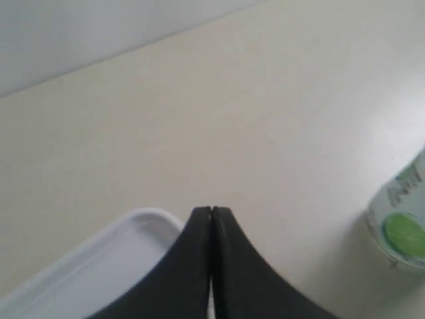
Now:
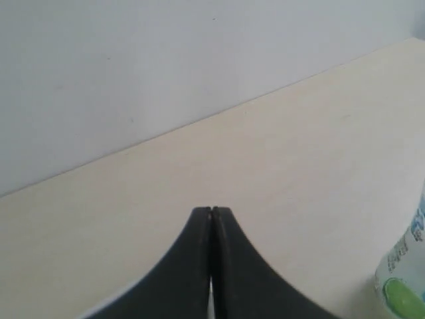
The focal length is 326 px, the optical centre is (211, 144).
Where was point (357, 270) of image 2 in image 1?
[347, 207]
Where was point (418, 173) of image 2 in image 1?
[397, 102]
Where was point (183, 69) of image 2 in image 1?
out of view
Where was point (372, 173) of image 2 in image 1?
[351, 103]
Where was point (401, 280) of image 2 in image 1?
[409, 214]
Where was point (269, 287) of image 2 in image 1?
on the gripper
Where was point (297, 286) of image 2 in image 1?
[284, 229]
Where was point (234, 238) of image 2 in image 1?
on the gripper
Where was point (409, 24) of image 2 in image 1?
out of view
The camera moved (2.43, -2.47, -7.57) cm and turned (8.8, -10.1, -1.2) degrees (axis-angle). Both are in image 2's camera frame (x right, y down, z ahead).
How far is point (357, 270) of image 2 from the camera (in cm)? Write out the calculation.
Match in image 1: (347, 207)
Lens distortion: small
With the camera's turn undone = (347, 207) rotated by (-8.8, 10.1, 1.2) degrees = (427, 274)
Parallax in x = 427 - 357 = 70 px
Pixels from centre = 427 - 211 = 216 px
Depth = (focal length * move right - pixels from centre * move ahead) / parallax = (326 * 2.43 - 216 * (-7.57)) / 70 = (792.18 - (-1635.12)) / 70 = 2427.3 / 70 = 34.7 cm
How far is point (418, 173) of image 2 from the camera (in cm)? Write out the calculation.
Match in image 1: (397, 102)
Lens distortion: small
With the camera's turn undone = (397, 102) rotated by (-8.8, 10.1, 1.2) degrees = (481, 155)
Parallax in x = 481 - 418 = 63 px
Pixels from centre = 481 - 211 = 270 px
Depth = (focal length * move right - pixels from centre * move ahead) / parallax = (326 * 2.43 - 270 * (-7.57)) / 63 = (792.18 - (-2043.9)) / 63 = 2836.08 / 63 = 45.0 cm
